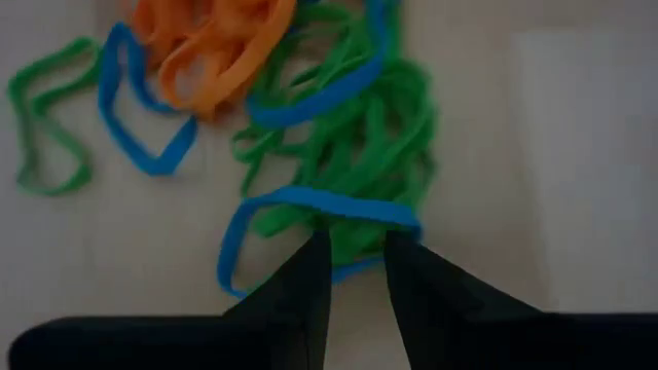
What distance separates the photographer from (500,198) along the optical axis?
0.133 metres

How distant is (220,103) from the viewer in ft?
0.436

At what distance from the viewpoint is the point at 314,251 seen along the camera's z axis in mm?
89

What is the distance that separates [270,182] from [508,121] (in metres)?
0.100

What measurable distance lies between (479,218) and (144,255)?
132 millimetres

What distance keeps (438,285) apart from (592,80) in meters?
0.130

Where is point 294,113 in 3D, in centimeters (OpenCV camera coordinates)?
(-1.4, -2.8, 12.5)

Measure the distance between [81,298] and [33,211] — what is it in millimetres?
39

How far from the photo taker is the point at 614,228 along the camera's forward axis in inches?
5.23

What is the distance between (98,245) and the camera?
127mm

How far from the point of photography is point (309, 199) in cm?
11.7

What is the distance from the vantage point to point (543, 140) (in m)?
0.136

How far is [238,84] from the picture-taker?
0.124 meters

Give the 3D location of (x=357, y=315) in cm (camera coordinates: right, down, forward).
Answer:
(1.0, 4.9, 12.7)

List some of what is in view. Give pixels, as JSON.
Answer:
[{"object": "blue band", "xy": [312, 199]}]
